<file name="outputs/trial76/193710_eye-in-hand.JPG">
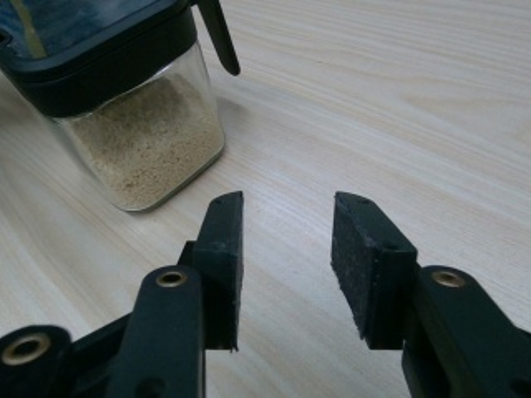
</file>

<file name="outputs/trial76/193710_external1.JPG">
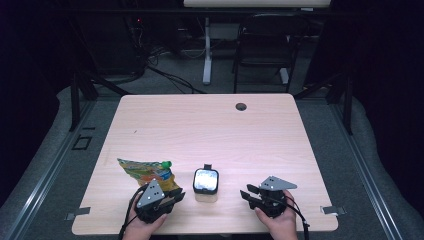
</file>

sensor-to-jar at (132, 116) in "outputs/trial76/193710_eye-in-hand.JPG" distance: 14.6 cm
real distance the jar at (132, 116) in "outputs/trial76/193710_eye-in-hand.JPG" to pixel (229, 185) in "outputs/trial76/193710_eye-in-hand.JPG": 6.3 cm
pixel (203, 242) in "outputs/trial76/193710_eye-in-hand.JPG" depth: 7.5 cm
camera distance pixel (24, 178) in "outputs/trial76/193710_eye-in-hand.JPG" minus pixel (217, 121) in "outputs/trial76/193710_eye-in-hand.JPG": 3.0 cm
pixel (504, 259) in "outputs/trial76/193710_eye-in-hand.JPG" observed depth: 14.9 cm
